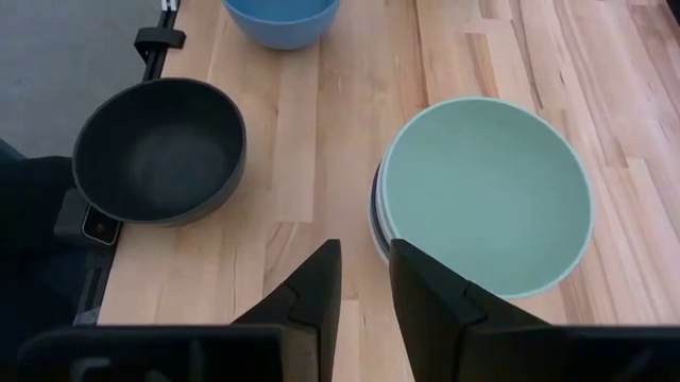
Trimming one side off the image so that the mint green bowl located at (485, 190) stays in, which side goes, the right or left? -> Left.
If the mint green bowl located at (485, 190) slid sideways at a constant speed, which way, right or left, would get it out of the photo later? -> Left.
